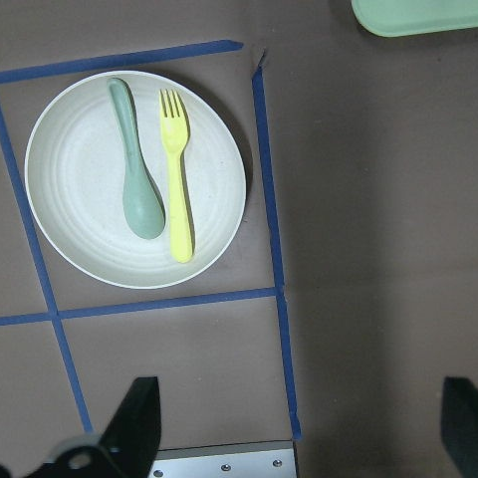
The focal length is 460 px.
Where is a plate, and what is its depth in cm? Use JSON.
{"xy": [76, 163], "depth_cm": 43.7}
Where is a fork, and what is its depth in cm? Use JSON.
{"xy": [173, 121], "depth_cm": 41.8}
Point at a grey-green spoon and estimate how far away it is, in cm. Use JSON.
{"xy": [142, 204], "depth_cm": 43.9}
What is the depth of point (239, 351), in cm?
50.0
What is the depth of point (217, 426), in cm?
53.2
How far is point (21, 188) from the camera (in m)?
0.447
